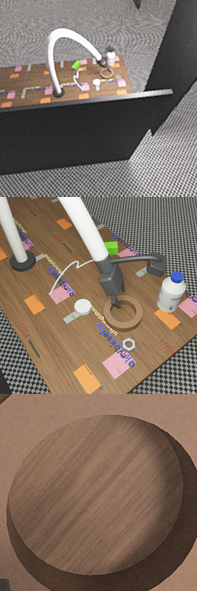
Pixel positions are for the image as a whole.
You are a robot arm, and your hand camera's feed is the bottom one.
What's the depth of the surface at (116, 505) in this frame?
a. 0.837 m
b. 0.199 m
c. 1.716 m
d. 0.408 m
b
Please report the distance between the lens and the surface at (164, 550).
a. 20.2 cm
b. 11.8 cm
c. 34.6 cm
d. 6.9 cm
a
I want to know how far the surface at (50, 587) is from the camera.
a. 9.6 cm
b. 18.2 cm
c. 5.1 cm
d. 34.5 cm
b
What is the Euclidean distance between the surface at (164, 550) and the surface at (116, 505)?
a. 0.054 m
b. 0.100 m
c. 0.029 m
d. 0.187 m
c
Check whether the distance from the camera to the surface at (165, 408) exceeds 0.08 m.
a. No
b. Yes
b
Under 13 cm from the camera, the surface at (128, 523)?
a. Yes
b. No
b
